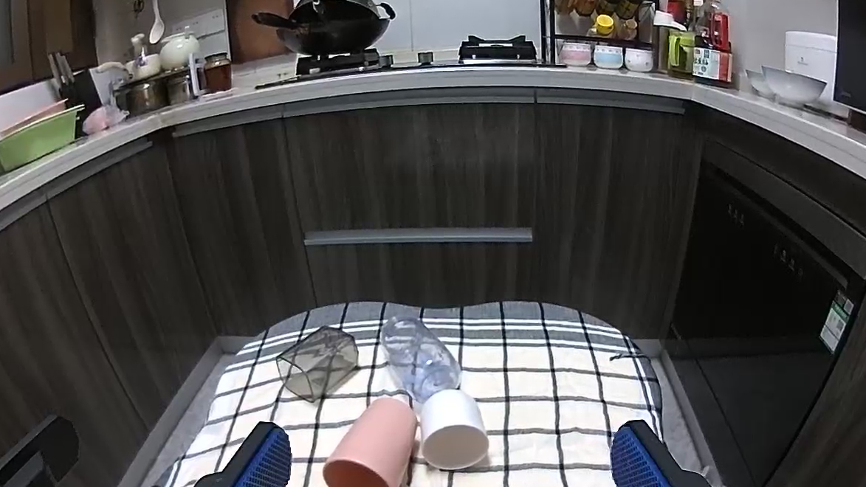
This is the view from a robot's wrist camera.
Of the two, the dishwasher and the white cup at (449,420), the farther is the dishwasher.
The white cup at (449,420) has a width of 6.4 centimetres.
